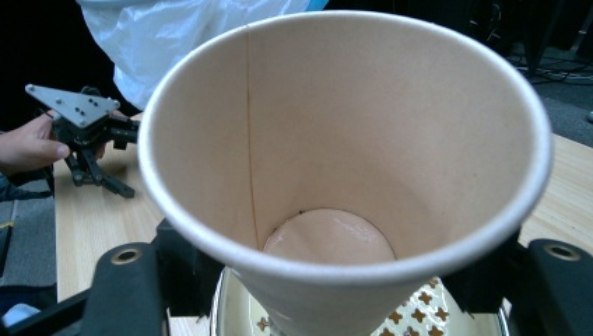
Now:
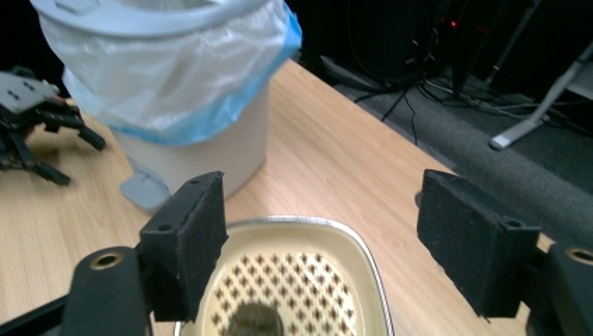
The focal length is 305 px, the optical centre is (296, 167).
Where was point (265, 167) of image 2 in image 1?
hidden
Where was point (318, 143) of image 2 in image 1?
hidden
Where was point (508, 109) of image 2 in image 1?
out of view
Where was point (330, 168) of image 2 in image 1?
hidden
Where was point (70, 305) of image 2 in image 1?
on the gripper
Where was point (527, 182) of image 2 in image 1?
out of view
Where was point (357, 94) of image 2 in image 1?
hidden
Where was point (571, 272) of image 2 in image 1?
on the gripper
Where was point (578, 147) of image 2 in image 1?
out of view
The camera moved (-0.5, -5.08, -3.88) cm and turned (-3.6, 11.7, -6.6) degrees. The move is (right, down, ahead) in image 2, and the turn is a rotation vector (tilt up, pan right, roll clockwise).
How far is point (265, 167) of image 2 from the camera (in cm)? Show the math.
Match in image 1: hidden, so can't triangulate
Estimated depth: about 46.8 cm
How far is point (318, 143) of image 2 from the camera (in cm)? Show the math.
Match in image 1: hidden, so can't triangulate
Estimated depth: about 51.3 cm
